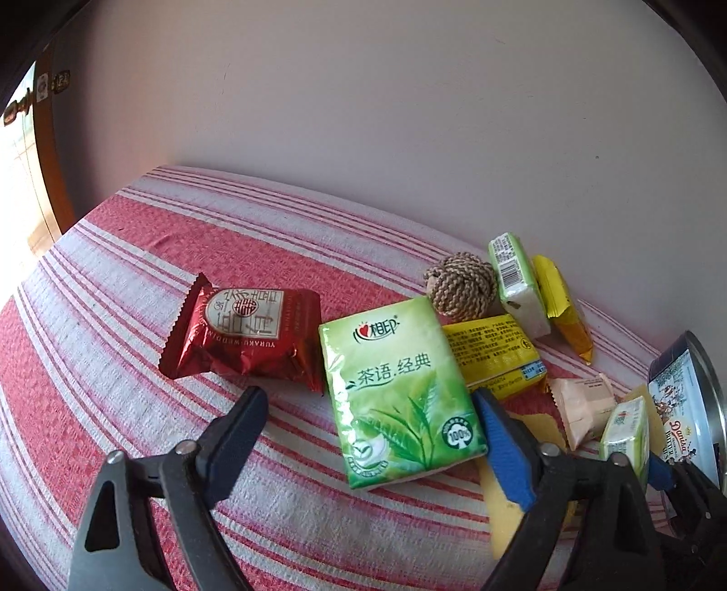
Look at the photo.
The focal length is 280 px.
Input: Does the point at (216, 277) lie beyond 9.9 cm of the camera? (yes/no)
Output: yes
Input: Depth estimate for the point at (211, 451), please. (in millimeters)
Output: 66 mm
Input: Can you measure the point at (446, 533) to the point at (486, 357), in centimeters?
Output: 9.0 cm
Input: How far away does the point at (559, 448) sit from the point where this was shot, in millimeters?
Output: 64 mm
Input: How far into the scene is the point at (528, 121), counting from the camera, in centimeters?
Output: 15.4 cm
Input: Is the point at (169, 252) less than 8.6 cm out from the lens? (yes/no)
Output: no
